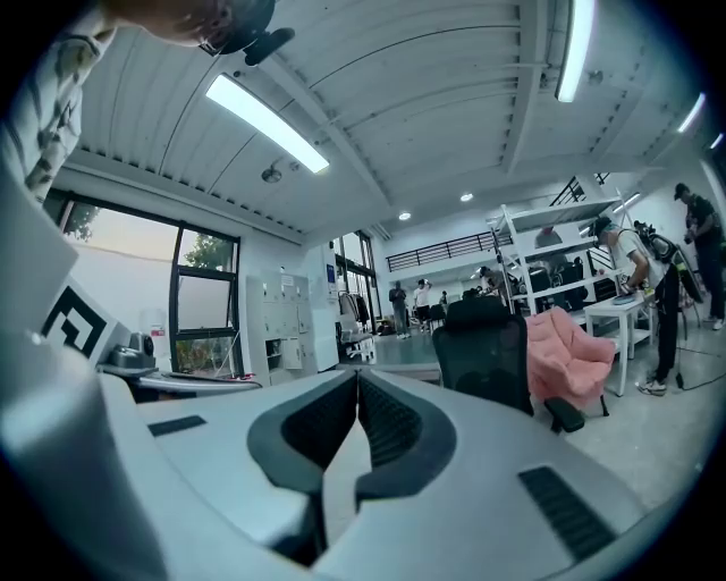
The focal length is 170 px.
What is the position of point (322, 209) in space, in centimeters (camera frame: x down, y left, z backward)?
(-129.0, 63.4, -266.2)

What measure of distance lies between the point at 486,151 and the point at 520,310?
7.286 ft

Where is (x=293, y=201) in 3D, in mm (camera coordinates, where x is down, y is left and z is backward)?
(-1291, 1019, -2326)

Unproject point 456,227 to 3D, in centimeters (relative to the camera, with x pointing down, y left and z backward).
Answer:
(-218.3, -349.2, -561.1)

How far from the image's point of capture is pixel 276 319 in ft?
6.981

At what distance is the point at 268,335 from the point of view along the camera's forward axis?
198.0 cm

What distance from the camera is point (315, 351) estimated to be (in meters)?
2.601

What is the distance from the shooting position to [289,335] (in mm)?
2261

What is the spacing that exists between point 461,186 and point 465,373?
2544 mm

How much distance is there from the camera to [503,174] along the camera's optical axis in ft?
5.925

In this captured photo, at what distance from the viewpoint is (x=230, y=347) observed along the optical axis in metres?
2.203

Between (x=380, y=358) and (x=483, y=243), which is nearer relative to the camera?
(x=380, y=358)

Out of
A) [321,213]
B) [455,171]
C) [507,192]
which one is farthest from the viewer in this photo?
[507,192]

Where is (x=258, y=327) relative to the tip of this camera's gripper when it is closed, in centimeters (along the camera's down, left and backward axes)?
(46.4, 131.6, -187.6)

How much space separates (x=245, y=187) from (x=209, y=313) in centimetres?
184.1

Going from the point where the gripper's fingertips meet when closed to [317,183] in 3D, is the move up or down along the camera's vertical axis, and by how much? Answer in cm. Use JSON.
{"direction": "up", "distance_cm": 144.3}

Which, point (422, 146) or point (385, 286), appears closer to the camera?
point (422, 146)

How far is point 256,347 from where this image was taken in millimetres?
1963

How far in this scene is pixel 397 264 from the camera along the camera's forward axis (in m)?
6.123

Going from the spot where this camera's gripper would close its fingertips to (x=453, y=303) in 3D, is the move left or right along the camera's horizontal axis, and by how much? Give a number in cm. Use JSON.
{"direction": "right", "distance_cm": 54.4}

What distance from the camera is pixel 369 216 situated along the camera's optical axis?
2.772m

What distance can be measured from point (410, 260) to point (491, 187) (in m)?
4.070

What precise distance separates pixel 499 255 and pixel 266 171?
284.3cm

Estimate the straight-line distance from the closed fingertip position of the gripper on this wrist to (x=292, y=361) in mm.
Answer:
2341

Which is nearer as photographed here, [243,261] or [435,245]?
[243,261]

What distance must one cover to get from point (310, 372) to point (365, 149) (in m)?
3.096

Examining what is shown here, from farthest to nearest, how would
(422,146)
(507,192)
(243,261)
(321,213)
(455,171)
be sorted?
(507,192)
(321,213)
(243,261)
(455,171)
(422,146)
